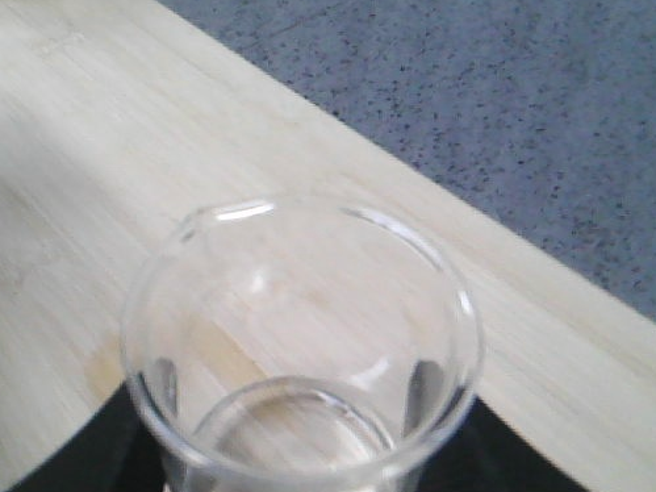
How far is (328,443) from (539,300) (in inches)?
2.70

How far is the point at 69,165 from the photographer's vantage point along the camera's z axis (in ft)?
0.65

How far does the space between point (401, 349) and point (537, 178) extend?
139 millimetres

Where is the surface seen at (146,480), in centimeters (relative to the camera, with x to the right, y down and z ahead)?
(-2.6, 3.4, 9.3)

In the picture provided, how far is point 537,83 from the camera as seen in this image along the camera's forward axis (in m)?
0.27

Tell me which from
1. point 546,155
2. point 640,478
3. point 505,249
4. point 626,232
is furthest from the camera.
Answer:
point 546,155

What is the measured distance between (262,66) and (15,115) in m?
0.10

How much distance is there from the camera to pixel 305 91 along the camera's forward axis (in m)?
0.26

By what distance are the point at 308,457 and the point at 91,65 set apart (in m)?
0.17

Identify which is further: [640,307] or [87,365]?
[640,307]

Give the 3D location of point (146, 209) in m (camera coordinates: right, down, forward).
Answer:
(-0.053, -0.011, 0.186)

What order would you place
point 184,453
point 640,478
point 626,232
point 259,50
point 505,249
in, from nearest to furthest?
point 184,453, point 640,478, point 505,249, point 626,232, point 259,50

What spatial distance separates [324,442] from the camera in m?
0.14

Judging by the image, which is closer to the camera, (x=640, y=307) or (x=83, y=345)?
(x=83, y=345)

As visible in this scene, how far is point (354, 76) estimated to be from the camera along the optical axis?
10.45 inches

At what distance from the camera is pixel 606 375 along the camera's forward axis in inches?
6.12

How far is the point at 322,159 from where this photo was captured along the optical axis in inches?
8.01

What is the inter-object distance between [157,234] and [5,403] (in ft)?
0.19

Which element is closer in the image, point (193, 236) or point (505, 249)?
point (193, 236)

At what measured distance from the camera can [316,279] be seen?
11.1 centimetres

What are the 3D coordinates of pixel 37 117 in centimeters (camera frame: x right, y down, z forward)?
(-9.8, -4.3, 21.3)

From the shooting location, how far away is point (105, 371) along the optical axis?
149 millimetres

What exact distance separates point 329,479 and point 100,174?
14.6 cm
